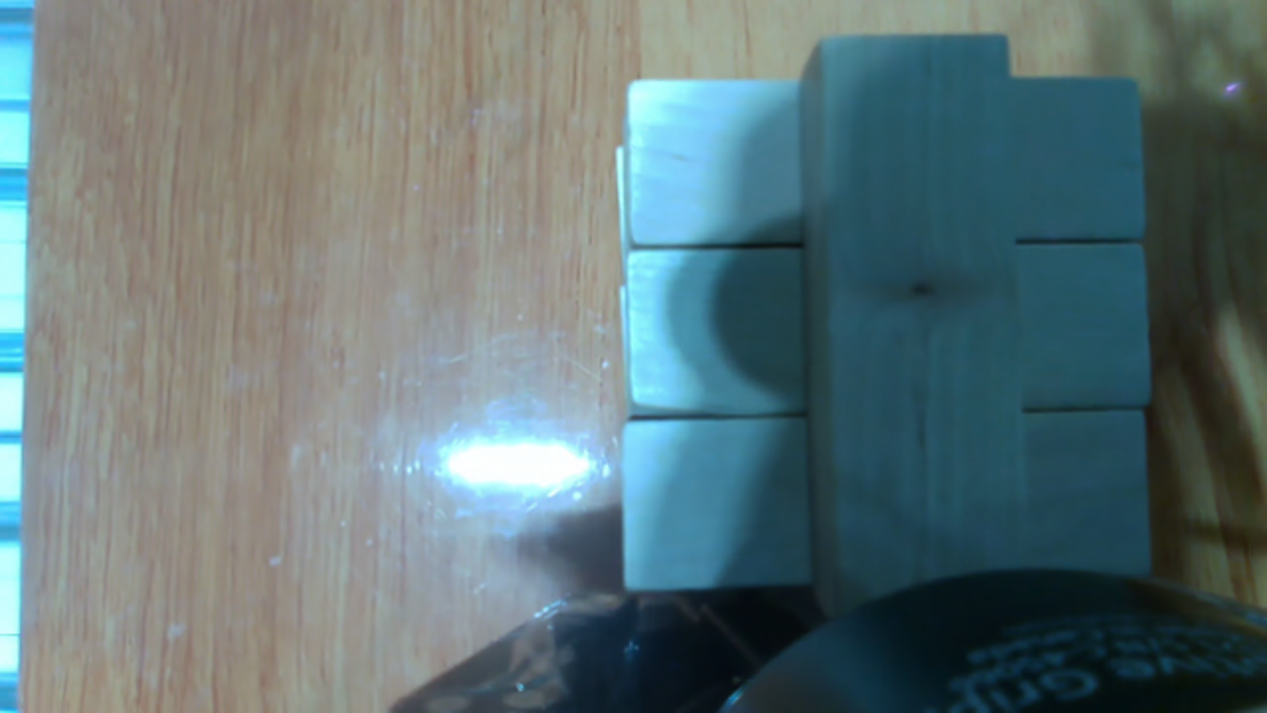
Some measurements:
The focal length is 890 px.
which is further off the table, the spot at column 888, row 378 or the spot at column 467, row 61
spot at column 888, row 378

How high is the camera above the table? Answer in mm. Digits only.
243

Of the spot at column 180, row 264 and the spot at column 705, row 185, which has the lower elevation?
spot at column 180, row 264

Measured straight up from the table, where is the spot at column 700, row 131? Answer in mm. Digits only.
115

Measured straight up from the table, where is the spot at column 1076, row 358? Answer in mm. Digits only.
117

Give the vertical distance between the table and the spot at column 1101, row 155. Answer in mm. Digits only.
116

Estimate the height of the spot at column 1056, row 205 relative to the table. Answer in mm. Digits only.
117

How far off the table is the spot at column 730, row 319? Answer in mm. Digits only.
116

